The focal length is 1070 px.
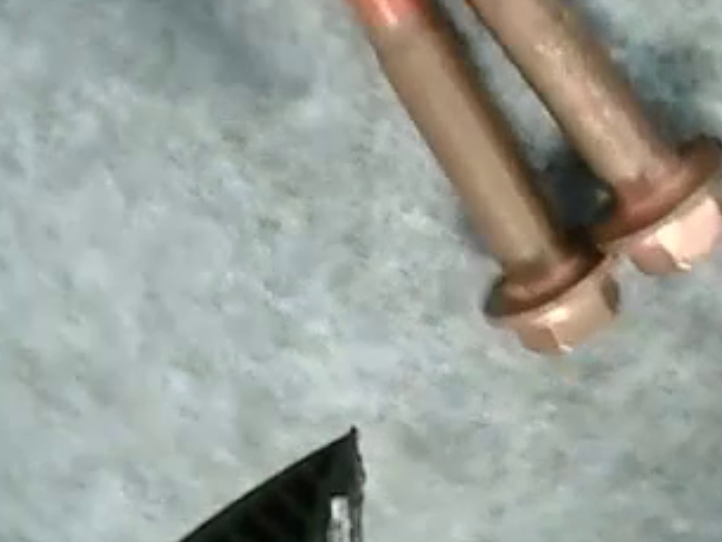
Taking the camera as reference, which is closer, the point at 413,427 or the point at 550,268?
the point at 550,268

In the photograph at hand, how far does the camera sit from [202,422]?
0.181 m

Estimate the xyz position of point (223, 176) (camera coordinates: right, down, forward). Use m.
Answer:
(-0.020, -0.014, 0.159)

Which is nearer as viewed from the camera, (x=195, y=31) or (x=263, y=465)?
(x=195, y=31)

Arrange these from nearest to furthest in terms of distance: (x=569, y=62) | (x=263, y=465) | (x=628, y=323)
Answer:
(x=569, y=62) < (x=628, y=323) < (x=263, y=465)

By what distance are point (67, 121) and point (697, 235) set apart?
9.1cm

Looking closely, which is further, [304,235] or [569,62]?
[304,235]

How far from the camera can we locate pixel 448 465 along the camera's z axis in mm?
176

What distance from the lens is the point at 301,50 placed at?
0.486ft

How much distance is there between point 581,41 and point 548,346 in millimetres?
42

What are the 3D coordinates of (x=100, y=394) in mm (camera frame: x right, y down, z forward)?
(-44, 21, 182)

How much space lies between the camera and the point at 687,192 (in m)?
0.135

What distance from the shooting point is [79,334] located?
177 mm

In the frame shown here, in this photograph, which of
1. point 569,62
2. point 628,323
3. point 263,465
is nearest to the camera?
point 569,62

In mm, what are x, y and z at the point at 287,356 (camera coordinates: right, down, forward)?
(-12, 14, 172)

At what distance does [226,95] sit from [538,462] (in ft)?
0.250

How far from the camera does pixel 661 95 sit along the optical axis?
5.57 inches

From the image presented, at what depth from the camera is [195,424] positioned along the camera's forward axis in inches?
7.15

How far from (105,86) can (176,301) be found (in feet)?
0.115

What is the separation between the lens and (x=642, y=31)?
138 millimetres

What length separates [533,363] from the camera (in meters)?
0.164
